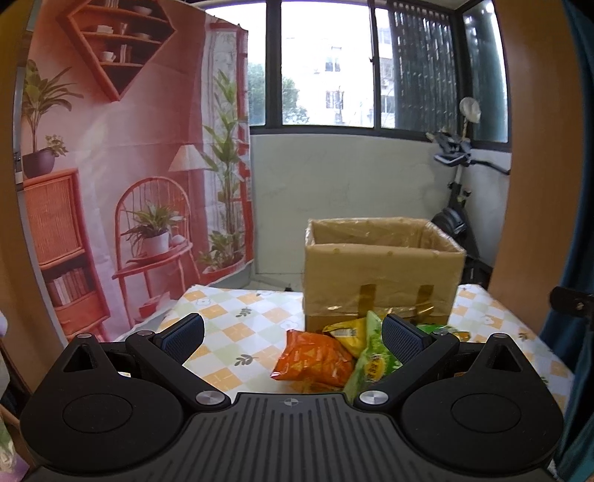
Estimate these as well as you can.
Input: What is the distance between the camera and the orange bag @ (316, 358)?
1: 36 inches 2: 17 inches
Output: 2
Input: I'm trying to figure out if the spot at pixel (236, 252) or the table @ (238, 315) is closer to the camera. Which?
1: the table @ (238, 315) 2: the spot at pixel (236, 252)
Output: 1
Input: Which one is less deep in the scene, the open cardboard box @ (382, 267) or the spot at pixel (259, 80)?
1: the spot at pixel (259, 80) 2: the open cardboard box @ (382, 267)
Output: 2
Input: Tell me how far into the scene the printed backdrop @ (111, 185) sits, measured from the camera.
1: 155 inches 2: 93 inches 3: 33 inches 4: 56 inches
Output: 3
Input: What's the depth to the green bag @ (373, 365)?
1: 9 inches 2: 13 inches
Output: 2
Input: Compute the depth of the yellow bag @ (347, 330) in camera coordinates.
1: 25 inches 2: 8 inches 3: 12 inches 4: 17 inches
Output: 4
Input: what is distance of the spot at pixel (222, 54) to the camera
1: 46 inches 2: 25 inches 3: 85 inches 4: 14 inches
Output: 1
